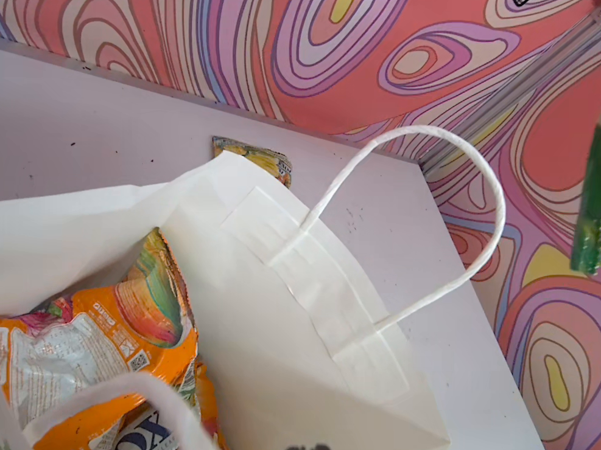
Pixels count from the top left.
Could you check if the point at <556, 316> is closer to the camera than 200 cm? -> Yes.
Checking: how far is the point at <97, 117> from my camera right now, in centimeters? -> 51.1
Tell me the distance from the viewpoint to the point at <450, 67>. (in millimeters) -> 795
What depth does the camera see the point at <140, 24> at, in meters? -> 0.549
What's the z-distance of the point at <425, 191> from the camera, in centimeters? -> 93.1
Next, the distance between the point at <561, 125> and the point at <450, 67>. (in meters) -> 0.245
